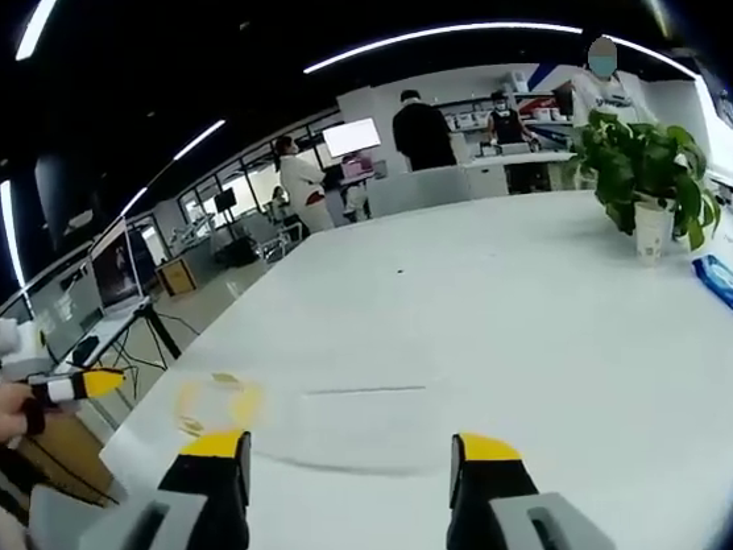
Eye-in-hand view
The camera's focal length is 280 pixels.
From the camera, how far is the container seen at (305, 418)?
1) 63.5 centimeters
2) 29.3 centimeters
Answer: 2) 29.3 centimeters
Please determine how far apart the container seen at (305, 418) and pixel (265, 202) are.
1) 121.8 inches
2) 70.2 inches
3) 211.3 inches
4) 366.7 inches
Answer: 3) 211.3 inches
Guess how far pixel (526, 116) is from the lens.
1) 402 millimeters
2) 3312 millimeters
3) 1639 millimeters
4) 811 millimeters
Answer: 2) 3312 millimeters
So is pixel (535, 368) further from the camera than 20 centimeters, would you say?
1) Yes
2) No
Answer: 1) Yes
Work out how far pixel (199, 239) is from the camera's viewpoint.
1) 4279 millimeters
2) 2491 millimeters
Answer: 1) 4279 millimeters
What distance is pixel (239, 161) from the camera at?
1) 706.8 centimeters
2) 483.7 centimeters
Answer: 2) 483.7 centimeters
